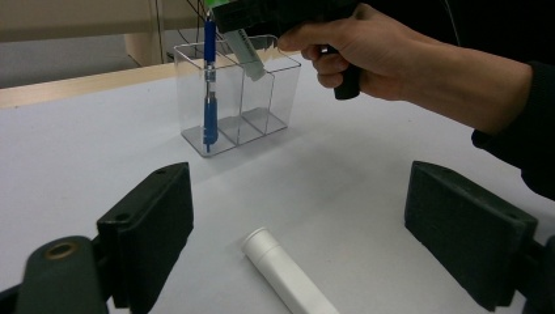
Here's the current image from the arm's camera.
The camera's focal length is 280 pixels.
**Depth reading at the holder at (262, 98)? No need to be exact. Don't use digits.**
Thirty-one centimetres.

**Could you check which is nearer to the camera, the blue pen at (210, 84) or the tube at (284, 271)?**
The tube.

**Based on this photo, what's the distance between the tube at (284, 271) and the holder at (262, 98)? No need to be exact. Don't use digits.**
Eighteen centimetres.

**Which is closest to the camera between the surface at (520, 98) and the surface at (538, 212)?**
The surface at (520, 98).

**Am I right that the surface at (330, 258) is closer to the camera than the surface at (102, 173), or not?**
Yes.

**Depth to the surface at (53, 144), please. No need to be exact. Don't use digits.**
Twenty-nine centimetres.

**What's the z-distance of the surface at (414, 152) from the camera? No need to be exact. Don't use digits.**
Thirty-seven centimetres.

